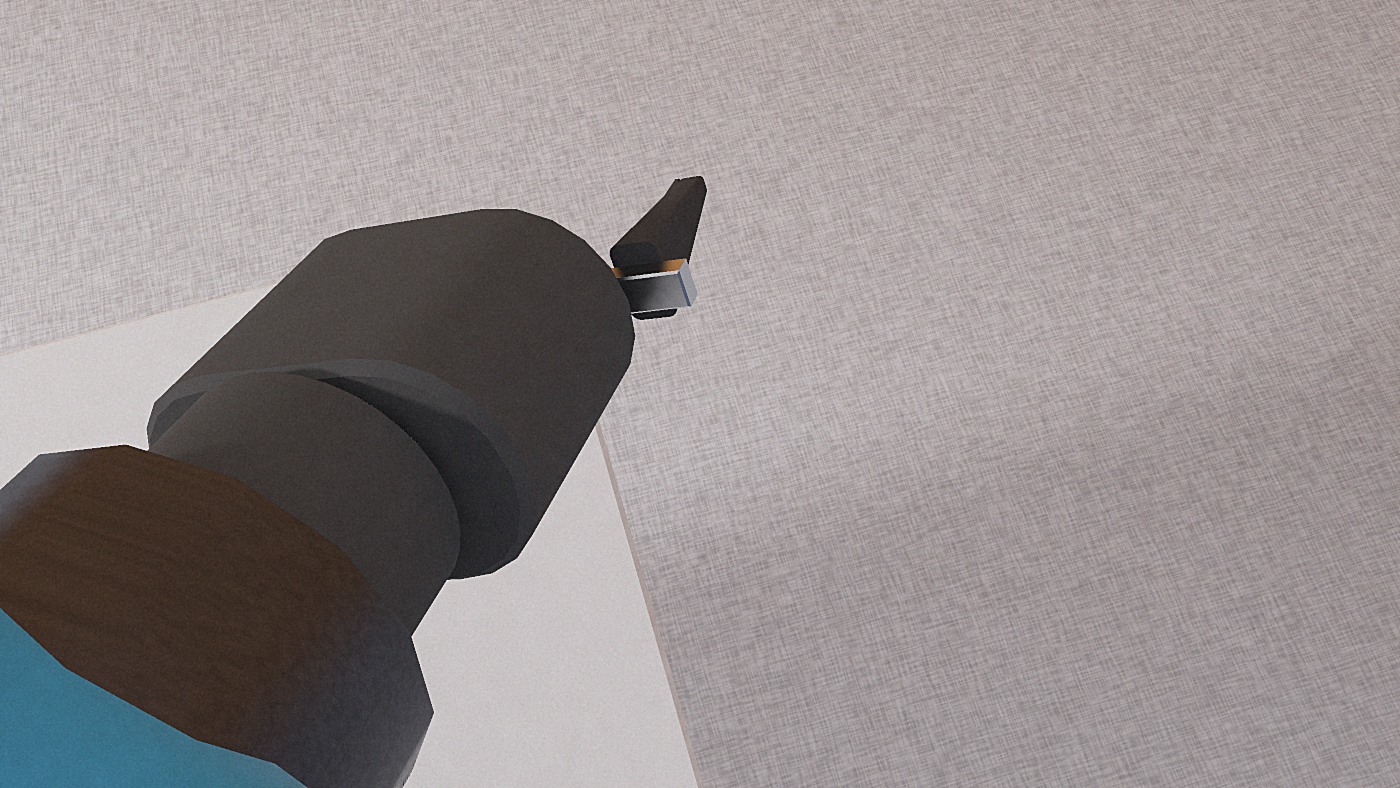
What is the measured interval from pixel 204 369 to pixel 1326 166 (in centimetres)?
132.3

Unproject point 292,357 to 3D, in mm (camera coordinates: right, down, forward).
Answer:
(-73, -7, 238)

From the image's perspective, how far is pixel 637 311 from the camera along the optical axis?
0.28 meters

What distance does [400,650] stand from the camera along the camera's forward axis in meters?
0.20

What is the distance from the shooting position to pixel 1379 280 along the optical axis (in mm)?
1281

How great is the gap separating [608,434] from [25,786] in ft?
3.57

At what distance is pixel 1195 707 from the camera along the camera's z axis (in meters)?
1.13

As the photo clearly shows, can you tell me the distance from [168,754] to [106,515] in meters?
0.04

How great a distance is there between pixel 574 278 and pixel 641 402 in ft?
3.21

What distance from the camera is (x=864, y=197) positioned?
1.32 metres

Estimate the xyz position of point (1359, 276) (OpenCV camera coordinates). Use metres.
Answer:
(0.640, -0.114, 1.283)

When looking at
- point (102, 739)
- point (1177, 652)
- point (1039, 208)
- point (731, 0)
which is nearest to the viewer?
point (102, 739)

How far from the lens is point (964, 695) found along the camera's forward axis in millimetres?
1135

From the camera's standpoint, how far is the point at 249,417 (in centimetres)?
21.9

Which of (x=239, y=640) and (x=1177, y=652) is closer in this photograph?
(x=239, y=640)

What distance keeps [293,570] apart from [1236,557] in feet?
3.72

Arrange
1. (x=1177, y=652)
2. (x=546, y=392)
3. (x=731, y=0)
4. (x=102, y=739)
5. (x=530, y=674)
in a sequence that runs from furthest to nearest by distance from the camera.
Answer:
(x=731, y=0)
(x=1177, y=652)
(x=530, y=674)
(x=546, y=392)
(x=102, y=739)

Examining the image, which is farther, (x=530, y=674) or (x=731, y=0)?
(x=731, y=0)

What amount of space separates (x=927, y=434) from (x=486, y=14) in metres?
0.65

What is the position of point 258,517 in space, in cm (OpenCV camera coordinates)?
(-6.3, 1.8, 18.9)

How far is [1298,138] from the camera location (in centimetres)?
134.3

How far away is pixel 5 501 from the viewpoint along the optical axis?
0.19m

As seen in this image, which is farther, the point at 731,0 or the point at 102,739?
the point at 731,0
